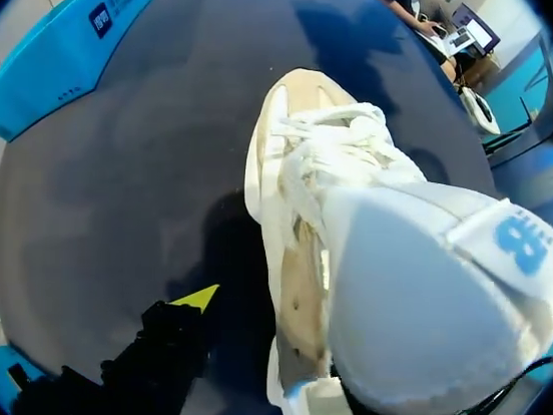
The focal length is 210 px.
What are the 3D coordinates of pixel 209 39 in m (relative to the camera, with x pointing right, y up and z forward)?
(-0.087, 0.228, 0.210)

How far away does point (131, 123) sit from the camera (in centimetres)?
17.2

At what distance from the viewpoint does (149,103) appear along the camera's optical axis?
0.179m

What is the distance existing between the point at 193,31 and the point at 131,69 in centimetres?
10.7

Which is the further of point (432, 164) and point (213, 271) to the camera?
point (432, 164)

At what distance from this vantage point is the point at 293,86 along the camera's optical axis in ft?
0.411

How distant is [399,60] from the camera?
253 mm

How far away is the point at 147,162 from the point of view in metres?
0.166

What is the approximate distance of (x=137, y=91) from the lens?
0.181m

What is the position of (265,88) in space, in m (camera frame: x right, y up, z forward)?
(-0.010, 0.124, 0.197)

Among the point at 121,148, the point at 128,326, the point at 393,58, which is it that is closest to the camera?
the point at 128,326

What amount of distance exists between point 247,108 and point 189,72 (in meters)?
0.093

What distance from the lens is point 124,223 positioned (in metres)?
0.152

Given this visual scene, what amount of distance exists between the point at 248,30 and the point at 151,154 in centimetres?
22.4

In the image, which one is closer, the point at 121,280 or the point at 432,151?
the point at 121,280

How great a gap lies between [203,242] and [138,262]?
62mm

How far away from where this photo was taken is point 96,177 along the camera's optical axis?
0.509 ft

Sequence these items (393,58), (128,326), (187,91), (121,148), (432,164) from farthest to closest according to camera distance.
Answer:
(393,58) > (432,164) > (187,91) > (121,148) > (128,326)

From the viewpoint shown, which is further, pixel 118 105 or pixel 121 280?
pixel 118 105

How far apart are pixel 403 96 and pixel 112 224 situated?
0.375 meters

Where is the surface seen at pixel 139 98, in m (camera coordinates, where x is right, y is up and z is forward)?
(-0.153, 0.123, 0.179)

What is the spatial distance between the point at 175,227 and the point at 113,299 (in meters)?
0.095

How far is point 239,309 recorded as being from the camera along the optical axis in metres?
0.151
